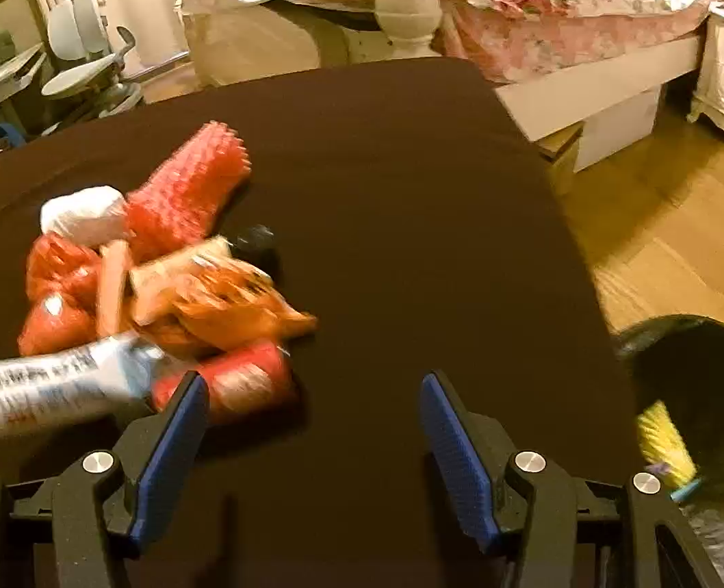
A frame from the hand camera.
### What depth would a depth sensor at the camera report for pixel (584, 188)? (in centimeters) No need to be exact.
108 centimeters

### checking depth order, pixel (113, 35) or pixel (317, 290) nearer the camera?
pixel (317, 290)

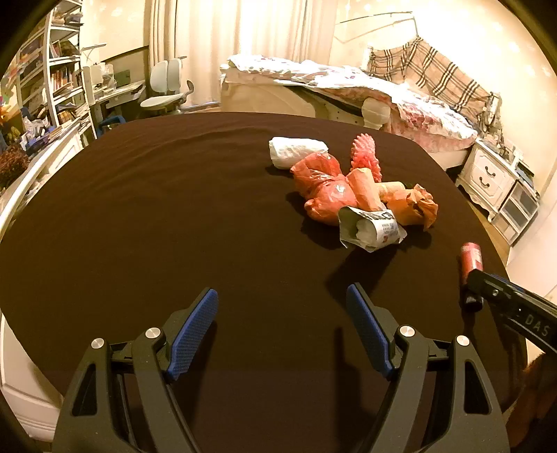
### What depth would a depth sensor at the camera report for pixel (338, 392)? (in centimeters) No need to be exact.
9 centimeters

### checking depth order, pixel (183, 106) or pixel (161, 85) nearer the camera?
pixel (161, 85)

